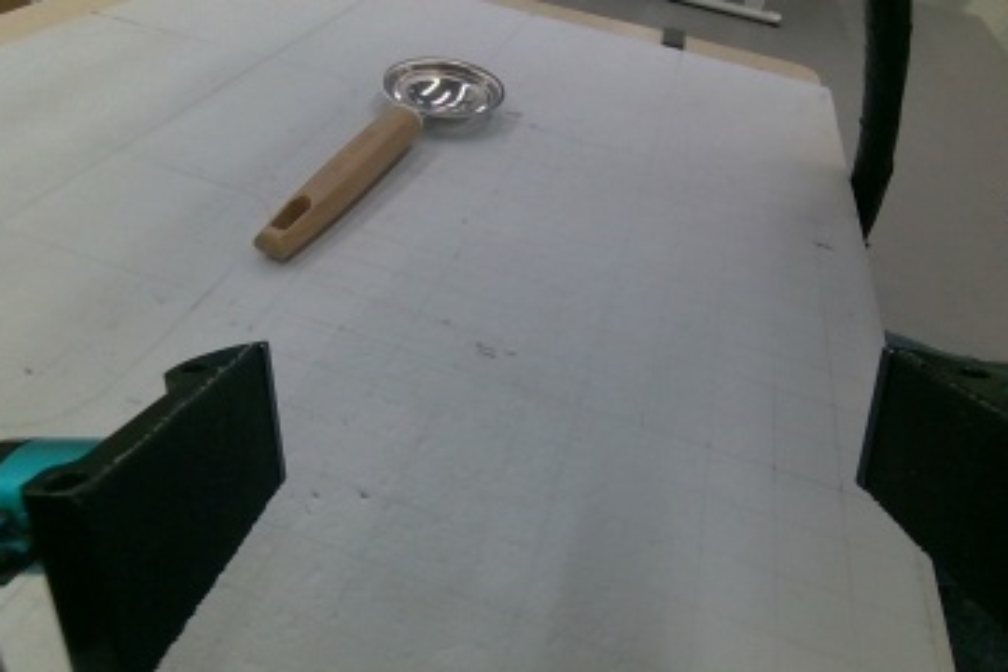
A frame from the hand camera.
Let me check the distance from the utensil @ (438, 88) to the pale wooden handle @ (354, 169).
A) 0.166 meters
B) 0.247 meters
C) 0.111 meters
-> C) 0.111 meters
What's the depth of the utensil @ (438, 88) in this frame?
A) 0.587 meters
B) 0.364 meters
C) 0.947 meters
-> B) 0.364 meters
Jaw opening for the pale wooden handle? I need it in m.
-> 0.021 meters
